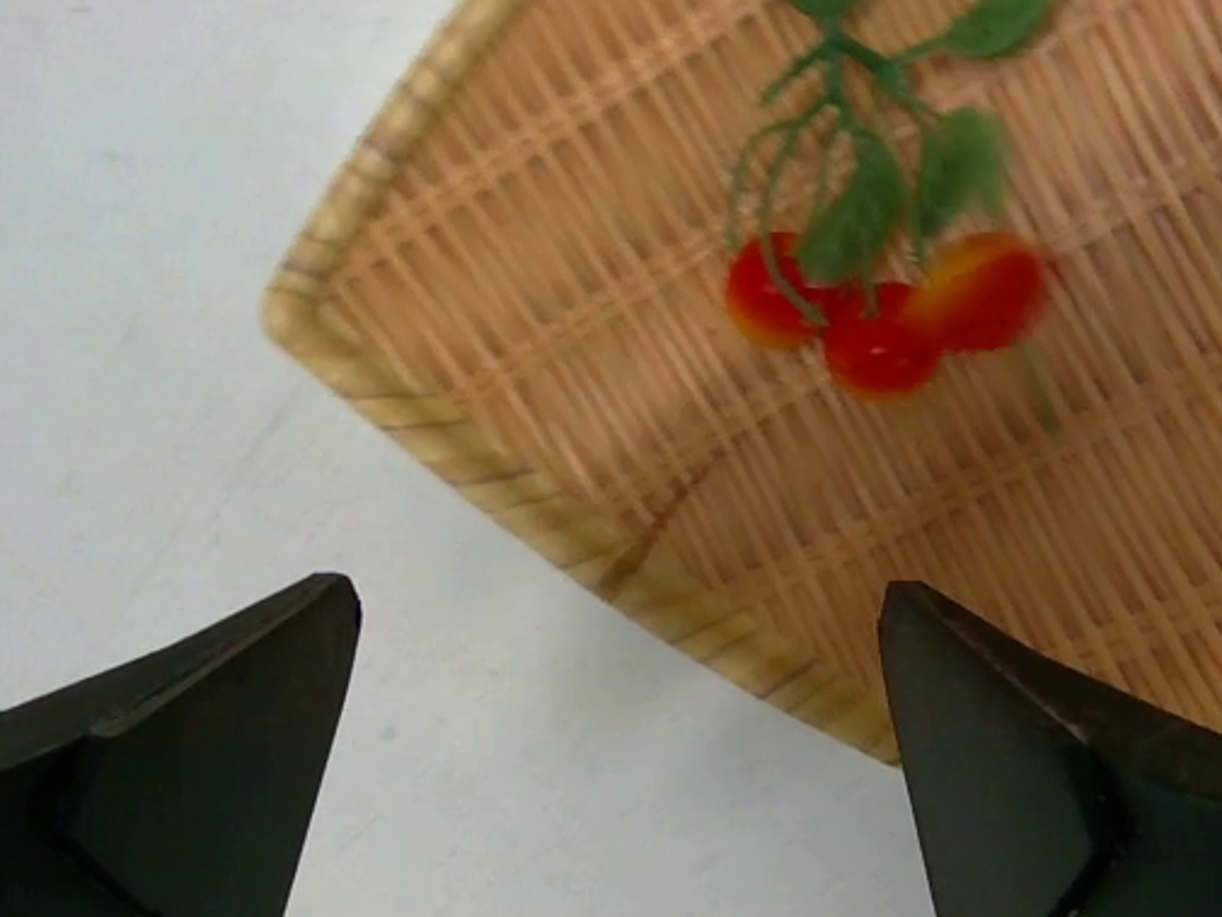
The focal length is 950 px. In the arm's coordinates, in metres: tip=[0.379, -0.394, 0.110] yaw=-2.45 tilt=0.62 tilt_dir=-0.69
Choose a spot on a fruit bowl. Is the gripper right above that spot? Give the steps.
Fruit bowl: pixel (502, 279)
Where the gripper would land: (669, 477)
Offset right in the picture ≈ -0.037 m
Offset up in the picture ≈ 0.045 m
Picture right, in the arm's axes = (cos(yaw), sin(yaw)) = (cos(-2.45), sin(-2.45)) = (-0.770, -0.638)
Picture up, in the arm's axes = (-sin(yaw), cos(yaw)) = (0.638, -0.770)
Move = offset right * picture right + offset up * picture up = -0.037 * (-0.770, -0.638) + 0.045 * (0.638, -0.770) = (0.057, -0.011) m
New position = tip + move = (0.379, -0.394) + (0.057, -0.011) = (0.436, -0.405) m
Distance to move = sqrt(0.057^2 + (-0.011)^2) = 0.058 m
Lined up (within 0.02 m)? 0.058 >= 0.02, so no
